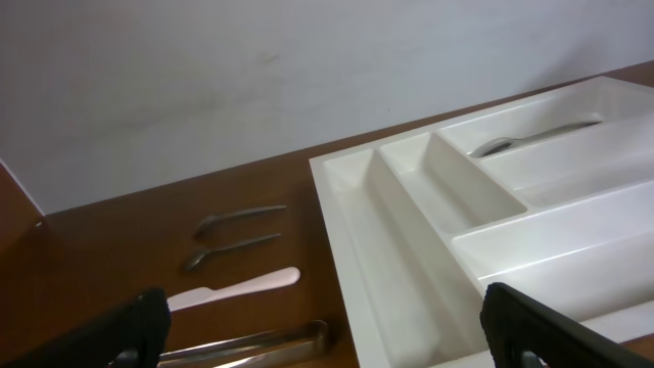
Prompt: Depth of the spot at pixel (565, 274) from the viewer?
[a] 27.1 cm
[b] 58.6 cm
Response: [a]

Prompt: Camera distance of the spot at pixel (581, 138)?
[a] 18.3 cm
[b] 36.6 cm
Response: [b]

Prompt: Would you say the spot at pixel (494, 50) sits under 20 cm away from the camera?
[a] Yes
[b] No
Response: [b]

